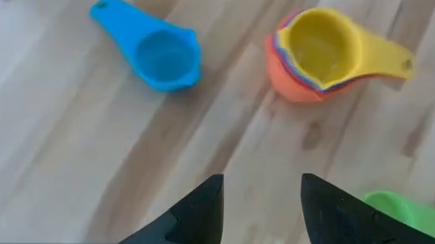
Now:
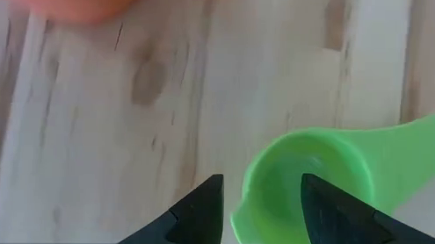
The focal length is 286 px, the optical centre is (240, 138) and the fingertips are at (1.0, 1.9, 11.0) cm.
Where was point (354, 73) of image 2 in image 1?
[414, 173]
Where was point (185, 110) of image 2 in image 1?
[324, 160]
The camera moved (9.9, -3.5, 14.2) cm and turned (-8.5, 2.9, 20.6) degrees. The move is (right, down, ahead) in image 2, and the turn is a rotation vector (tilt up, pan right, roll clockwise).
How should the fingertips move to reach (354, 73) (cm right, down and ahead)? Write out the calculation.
In image 1: (414, 173)
Lens distortion: small, but the parallax is too slight for a reliable depth
Estimated depth ≈ 17.8 cm
Right of the camera = (x − centre x) × depth ÷ focal length = (354 − 240) × 17.8 ÷ 286 = 7.1 cm
Down from the camera = (y − centre y) × depth ÷ focal length = (73 − 138) × 17.8 ÷ 286 = -4.0 cm
From the fingertips = (right, down, depth) − fingertips = (7.1, -4.0, 17.8) − (1.0, 1.9, 11.0) = (6.1, -5.9, 6.8) cm
Would closing now pinch that exact spot? no
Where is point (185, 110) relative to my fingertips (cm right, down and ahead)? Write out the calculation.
In image 1: (324, 160)
Lens distortion: small
Without the rotation = (324, 160) rotated by (8.5, -2.9, -20.6) degrees = (304, 90)
Parallax in x = 304 − 185 = 119 px
Pixels from centre = 304 − 240 = 64 px
Depth = (focal length × move right − pixels from centre × move ahead) ÷ parallax = (286 × 9.9 − 64 × 14.2) ÷ 119 = (2831.4 − 908.8) ÷ 119 = 1922.6 ÷ 119 = 16.2 cm
Right of the camera = (x − centre x) × depth ÷ focal length = (185 − 240) × 16.2 ÷ 286 = -3.1 cm
Down from the camera = (y − centre y) × depth ÷ focal length = (110 − 138) × 16.2 ÷ 286 = -1.6 cm
From the fingertips = (right, down, depth) − fingertips = (-3.1, -1.6, 16.2) − (1.0, 1.9, 11.0) = (-4.1, -3.5, 5.2) cm
Would closing now pinch that exact spot? no
